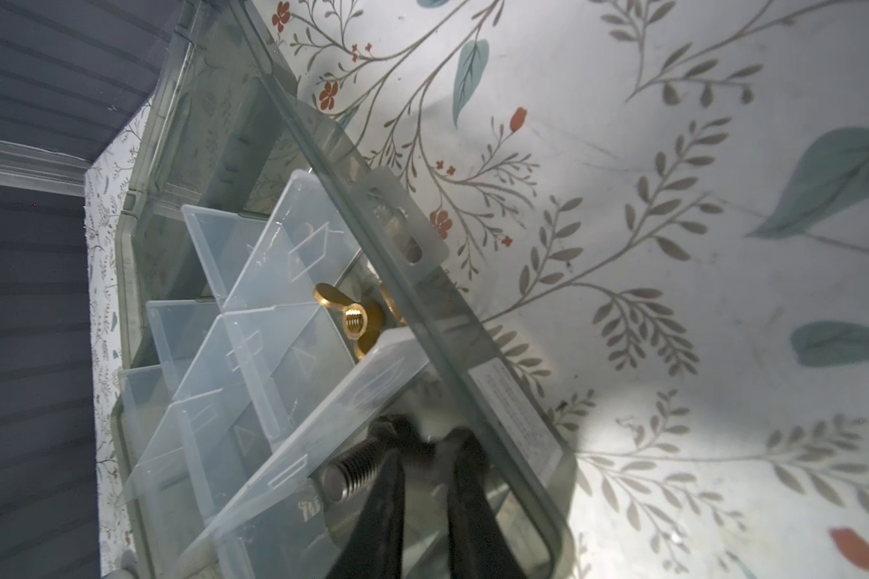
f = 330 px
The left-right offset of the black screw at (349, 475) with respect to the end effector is 3.2 centimetres to the left.
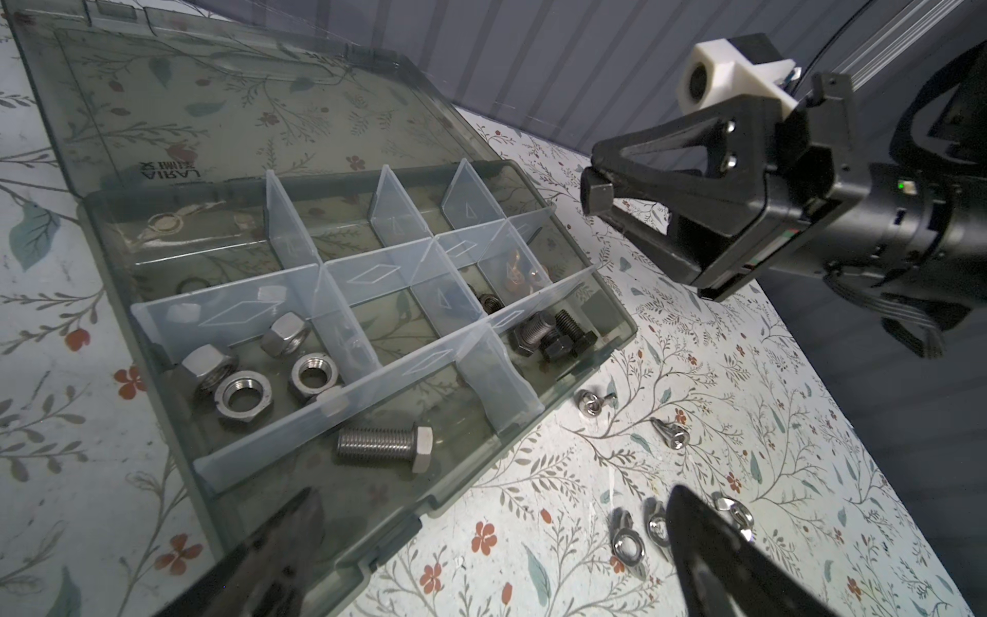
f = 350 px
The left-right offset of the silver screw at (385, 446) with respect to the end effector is 5.8 centimetres to the left.
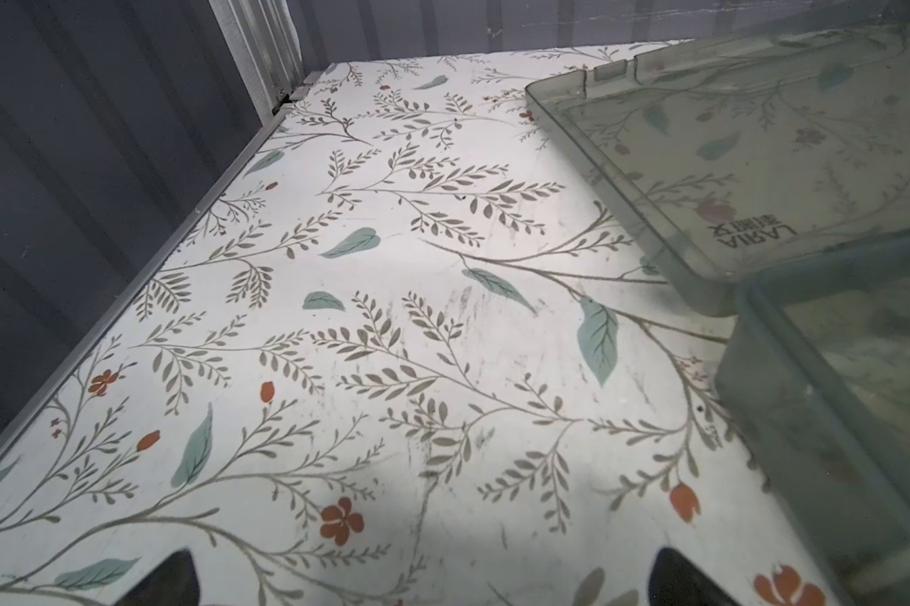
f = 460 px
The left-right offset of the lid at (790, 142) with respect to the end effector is 18.4 centimetres to the right.
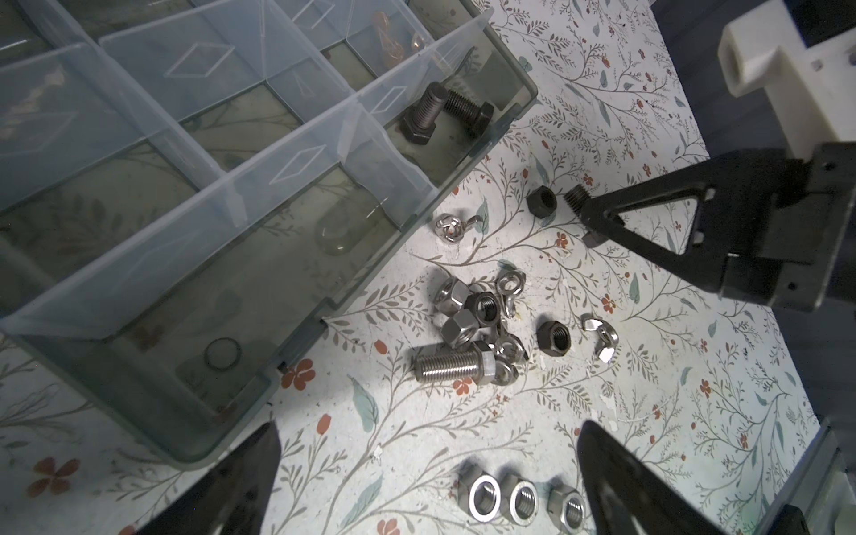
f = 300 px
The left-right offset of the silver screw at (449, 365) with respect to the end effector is 1.3 centimetres to the right.
